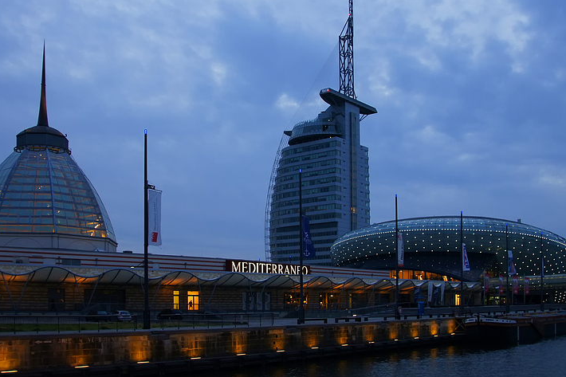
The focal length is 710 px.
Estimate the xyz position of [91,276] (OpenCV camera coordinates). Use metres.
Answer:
(-21.40, 9.78, 79.23)

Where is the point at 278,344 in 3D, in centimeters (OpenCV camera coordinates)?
(-35, 1204, 5525)

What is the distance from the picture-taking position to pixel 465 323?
79748 millimetres

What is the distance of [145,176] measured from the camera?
5088 cm

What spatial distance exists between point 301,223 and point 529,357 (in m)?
23.9

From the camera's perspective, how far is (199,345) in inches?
1935

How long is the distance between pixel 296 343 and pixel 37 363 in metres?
22.5

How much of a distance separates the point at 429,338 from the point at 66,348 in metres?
42.3

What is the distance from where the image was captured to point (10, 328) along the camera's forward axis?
4568cm

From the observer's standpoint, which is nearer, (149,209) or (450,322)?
(149,209)

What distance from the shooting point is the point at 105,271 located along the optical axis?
79.0 m

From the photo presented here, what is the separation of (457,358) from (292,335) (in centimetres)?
1683

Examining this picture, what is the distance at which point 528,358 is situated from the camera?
6431cm

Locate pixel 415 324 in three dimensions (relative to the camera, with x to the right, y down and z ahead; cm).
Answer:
(1362, 1398, 7382)

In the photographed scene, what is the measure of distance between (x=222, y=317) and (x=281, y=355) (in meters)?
7.17

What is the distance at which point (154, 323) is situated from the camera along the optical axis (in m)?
59.8

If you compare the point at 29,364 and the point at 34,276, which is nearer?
the point at 29,364

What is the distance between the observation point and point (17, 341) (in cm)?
3975

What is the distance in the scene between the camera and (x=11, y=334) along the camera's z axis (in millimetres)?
40791

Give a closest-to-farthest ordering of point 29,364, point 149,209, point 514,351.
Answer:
1. point 29,364
2. point 149,209
3. point 514,351

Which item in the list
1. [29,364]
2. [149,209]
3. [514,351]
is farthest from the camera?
[514,351]

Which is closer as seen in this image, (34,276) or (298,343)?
(298,343)

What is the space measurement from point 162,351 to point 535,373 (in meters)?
27.6
